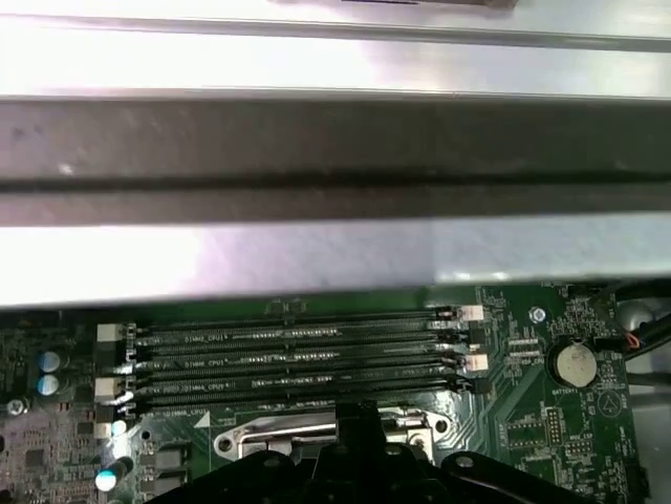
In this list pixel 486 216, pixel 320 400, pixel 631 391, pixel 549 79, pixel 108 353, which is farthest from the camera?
pixel 549 79

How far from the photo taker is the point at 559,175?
4.2 cm

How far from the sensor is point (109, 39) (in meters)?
0.213

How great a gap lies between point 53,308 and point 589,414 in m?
0.227

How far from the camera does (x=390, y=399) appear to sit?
18.3 centimetres

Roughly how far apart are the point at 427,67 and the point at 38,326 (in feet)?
0.753

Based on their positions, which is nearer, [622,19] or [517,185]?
[517,185]

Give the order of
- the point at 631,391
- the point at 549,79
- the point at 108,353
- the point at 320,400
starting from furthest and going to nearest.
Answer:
the point at 549,79 → the point at 631,391 → the point at 320,400 → the point at 108,353

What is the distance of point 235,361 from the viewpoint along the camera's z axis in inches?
7.02

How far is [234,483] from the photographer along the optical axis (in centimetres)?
9.5

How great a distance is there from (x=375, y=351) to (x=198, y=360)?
7.7 cm

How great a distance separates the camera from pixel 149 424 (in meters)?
0.172

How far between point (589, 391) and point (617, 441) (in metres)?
0.026

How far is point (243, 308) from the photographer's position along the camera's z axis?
0.182 metres

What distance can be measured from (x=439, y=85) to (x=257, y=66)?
101 mm

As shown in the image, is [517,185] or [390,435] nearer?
[517,185]

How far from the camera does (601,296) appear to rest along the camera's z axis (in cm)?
20.3

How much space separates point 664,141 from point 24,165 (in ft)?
0.204

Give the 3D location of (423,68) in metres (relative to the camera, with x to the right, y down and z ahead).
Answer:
(0.050, -0.105, 0.231)

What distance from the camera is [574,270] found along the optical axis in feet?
0.137

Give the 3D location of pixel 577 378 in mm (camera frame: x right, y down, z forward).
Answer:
(112, 56, 190)

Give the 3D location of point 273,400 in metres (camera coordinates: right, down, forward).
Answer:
(-0.026, 0.062, 0.178)
